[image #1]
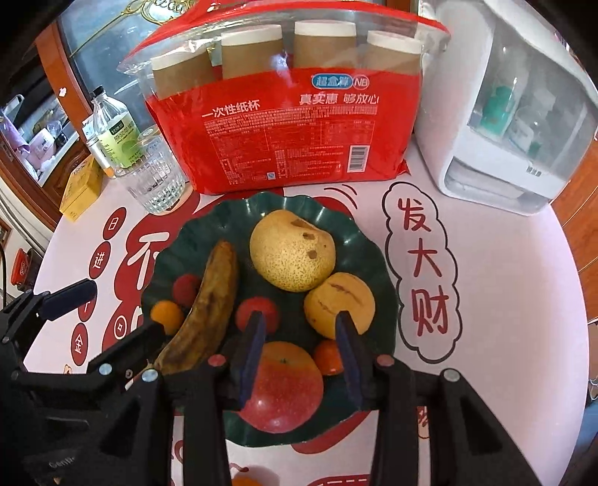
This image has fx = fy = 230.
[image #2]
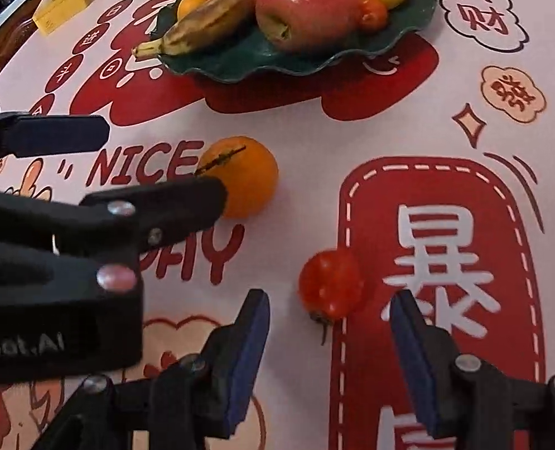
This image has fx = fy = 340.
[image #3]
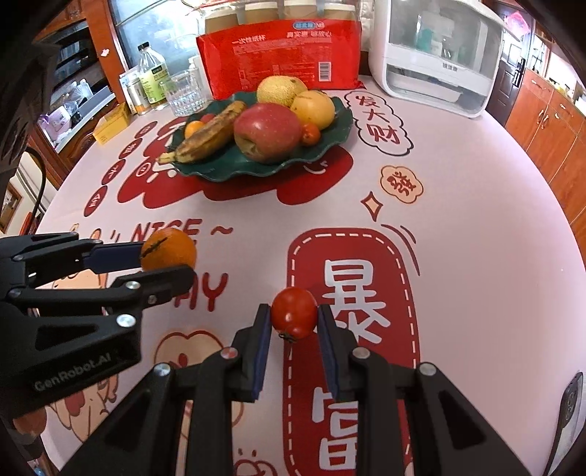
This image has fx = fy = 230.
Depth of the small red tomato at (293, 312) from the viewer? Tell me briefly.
Close to 10.9 cm.
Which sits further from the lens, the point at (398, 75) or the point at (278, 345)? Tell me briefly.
The more distant is the point at (398, 75).
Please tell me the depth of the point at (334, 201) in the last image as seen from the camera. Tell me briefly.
19.9 cm from the camera.
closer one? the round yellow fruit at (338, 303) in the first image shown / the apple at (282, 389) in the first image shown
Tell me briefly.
The apple, by the look of it.
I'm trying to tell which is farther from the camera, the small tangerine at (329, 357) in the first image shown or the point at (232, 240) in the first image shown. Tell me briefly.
The point at (232, 240) in the first image shown is more distant.
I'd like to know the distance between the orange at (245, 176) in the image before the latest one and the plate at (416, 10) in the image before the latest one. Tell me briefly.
Roughly 17.9 cm in a straight line.
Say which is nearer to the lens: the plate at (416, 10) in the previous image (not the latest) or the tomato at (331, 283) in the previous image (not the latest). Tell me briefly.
The tomato sits closer.
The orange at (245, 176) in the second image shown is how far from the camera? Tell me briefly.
Roughly 14.6 cm.
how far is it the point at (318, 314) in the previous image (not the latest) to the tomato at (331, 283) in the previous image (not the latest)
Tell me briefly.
Roughly 1.4 cm.
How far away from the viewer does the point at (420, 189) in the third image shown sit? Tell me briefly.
Looks like 20.2 cm.
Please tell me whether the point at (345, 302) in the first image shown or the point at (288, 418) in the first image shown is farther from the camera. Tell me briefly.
The point at (345, 302) in the first image shown lies farther out.
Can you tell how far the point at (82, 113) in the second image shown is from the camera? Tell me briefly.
Roughly 25.7 cm.
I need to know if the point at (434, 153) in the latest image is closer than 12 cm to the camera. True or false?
False
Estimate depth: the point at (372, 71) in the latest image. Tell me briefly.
It's about 33.8 cm away.
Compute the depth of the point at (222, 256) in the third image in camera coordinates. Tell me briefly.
I'd say 17.9 cm.
